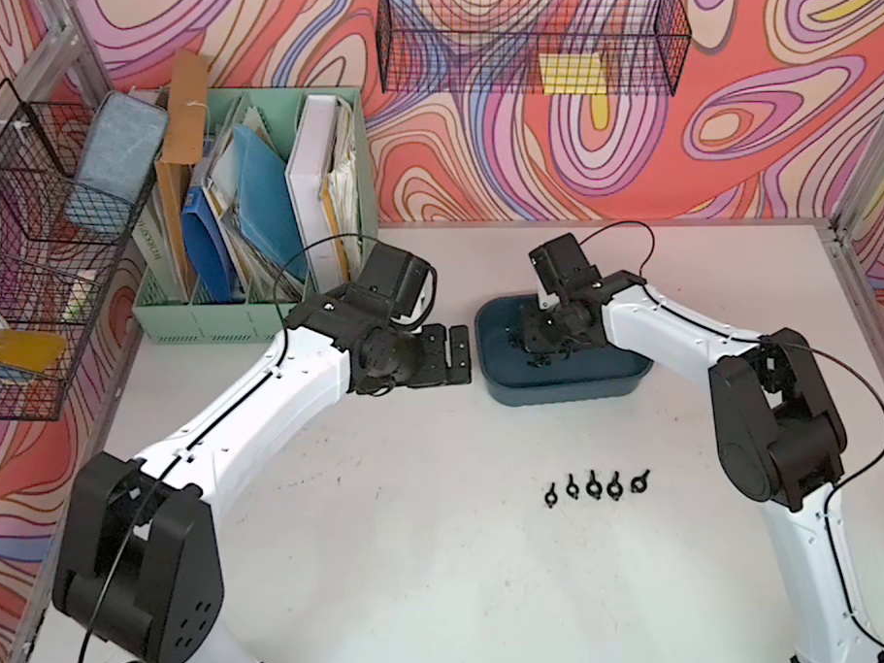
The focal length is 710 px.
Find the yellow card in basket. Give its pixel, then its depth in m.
(30, 351), 0.688 m
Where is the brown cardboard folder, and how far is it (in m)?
(185, 119), 0.899 m
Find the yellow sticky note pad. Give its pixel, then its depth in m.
(565, 82), 0.845 m
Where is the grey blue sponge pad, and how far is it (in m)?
(130, 132), 0.822 m
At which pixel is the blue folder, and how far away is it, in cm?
(268, 220), 97.0 cm
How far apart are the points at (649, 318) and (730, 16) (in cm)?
52.8
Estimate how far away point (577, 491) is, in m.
0.923
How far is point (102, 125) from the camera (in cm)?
81.3
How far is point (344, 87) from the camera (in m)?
1.056
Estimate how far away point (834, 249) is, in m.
1.227
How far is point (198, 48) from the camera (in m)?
1.010
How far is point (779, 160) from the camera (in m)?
1.178
